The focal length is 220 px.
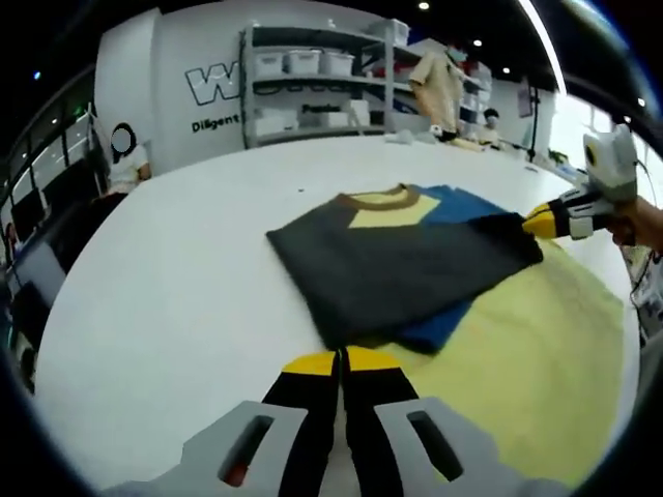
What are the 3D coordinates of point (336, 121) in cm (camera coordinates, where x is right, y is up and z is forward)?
(0.0, 130.9, 202.1)

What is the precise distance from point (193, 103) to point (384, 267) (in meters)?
2.540

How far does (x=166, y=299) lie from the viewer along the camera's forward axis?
0.151 m

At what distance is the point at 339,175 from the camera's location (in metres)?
0.409

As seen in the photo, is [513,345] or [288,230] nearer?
[513,345]

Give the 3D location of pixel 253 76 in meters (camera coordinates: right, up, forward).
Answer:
(-0.667, 1.383, 1.277)

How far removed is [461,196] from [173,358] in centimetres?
42.1

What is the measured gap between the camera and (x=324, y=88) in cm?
220.0

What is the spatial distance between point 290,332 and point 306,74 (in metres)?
2.116

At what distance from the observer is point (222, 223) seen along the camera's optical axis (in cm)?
26.2

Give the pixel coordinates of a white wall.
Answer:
(171, 88)

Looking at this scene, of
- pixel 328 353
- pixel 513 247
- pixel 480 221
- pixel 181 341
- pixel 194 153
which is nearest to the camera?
pixel 328 353

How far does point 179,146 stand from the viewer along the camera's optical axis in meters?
1.697

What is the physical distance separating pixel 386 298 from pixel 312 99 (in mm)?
2768

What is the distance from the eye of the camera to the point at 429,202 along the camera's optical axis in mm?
298

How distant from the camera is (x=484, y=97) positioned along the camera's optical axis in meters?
3.046

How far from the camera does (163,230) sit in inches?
10.05

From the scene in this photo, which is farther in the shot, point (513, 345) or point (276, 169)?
point (276, 169)
